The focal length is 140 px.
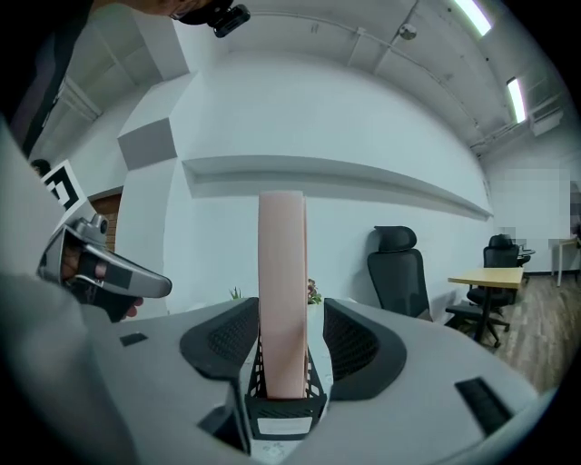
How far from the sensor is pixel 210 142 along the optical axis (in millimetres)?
580

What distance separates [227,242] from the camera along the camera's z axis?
2.245 ft

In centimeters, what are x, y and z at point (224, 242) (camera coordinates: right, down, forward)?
(-34.5, 6.0, 68.2)

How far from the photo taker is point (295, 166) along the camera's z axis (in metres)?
0.72

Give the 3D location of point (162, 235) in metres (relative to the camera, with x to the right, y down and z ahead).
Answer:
(-0.554, 0.018, 0.471)

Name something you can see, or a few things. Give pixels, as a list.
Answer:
- holder (280, 414)
- folder (281, 290)

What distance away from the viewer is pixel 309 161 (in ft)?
2.20

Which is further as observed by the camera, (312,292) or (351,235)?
(351,235)

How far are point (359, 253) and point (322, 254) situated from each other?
0.24m

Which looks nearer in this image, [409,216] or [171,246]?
[171,246]

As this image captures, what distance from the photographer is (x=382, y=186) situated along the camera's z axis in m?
0.87

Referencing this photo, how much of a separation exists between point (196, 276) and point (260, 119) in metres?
0.93

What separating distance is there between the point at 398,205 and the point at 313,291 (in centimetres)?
91.0

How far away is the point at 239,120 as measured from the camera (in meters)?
0.61

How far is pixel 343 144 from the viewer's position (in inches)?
26.65

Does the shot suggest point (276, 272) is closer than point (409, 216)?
Yes

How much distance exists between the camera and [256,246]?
69.9cm

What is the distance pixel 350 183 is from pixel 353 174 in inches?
2.46
